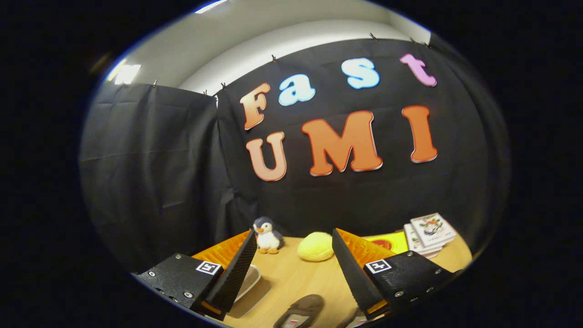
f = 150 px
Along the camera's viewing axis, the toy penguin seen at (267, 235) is 681 mm out.
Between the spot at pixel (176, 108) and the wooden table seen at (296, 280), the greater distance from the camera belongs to the spot at pixel (176, 108).
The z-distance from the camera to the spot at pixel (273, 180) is 985 mm.
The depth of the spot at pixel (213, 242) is 952 mm.
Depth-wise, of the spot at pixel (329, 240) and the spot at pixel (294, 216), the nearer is the spot at pixel (329, 240).
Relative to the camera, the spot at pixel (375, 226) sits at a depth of 670 mm.
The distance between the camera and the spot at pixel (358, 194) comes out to 707 mm.
